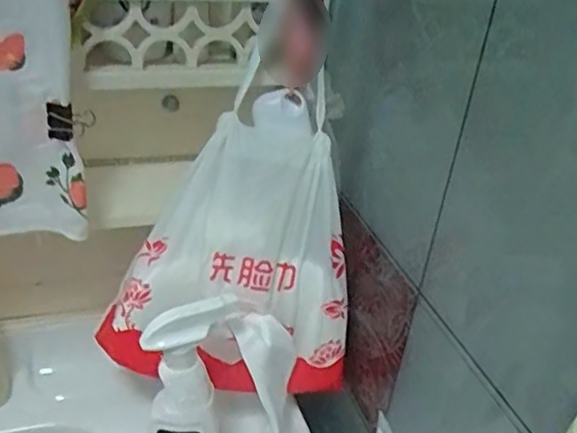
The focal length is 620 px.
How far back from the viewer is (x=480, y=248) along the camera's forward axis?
73.3 cm

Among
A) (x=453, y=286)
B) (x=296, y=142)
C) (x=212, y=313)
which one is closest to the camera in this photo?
(x=212, y=313)

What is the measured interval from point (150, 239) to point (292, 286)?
15.4 cm

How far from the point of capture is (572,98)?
2.416 feet

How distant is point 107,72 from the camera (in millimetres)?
577

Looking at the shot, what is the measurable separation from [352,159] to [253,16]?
17.6 centimetres

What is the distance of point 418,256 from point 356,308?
3.78 inches

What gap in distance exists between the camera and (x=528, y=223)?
2.438 feet

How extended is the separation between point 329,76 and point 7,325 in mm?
503

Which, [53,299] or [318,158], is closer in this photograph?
[318,158]

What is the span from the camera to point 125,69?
1.918 ft

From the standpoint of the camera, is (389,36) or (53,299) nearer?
(389,36)

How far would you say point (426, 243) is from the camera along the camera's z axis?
0.696 meters

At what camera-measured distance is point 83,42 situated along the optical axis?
1.808ft

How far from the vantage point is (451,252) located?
720mm

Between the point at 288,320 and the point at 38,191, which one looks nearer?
the point at 38,191

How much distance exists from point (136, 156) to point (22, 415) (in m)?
0.352

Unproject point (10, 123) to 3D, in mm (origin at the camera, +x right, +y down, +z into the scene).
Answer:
(-243, -81, 538)

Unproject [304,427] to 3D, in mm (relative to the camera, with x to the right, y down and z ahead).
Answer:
(19, 254, 744)

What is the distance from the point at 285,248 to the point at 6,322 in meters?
0.391

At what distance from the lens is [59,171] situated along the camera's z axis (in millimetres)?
560

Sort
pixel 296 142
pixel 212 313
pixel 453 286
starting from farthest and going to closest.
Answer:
pixel 453 286, pixel 296 142, pixel 212 313

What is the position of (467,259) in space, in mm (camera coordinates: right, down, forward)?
(211, 51, 729)
